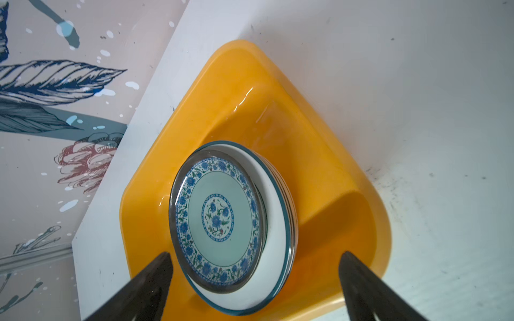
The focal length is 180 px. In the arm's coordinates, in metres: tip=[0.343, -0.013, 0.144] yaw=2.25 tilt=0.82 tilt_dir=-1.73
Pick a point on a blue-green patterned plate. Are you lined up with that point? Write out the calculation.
Blue-green patterned plate: at (218, 219)
Going straight down, the gripper lands at: (323, 220)
Gap right in the picture ≈ -0.112 m
Gap up in the picture ≈ -0.006 m
Picture right, in the arm's axes = (cos(yaw), sin(yaw)) = (cos(2.25), sin(2.25)) = (-0.628, 0.778)
Picture up, in the arm's axes = (-sin(yaw), cos(yaw)) = (-0.778, -0.628)
Move = gap right * picture right + gap up * picture up = -0.112 * (-0.628, 0.778) + (-0.006) * (-0.778, -0.628) = (0.075, -0.083) m
Goal = tip + move = (0.343, -0.013) + (0.075, -0.083) = (0.418, -0.096) m
Length of the move = sqrt(0.075^2 + (-0.083)^2) = 0.112 m
Lined up (within 0.02 m)? 0.112 >= 0.02, so no
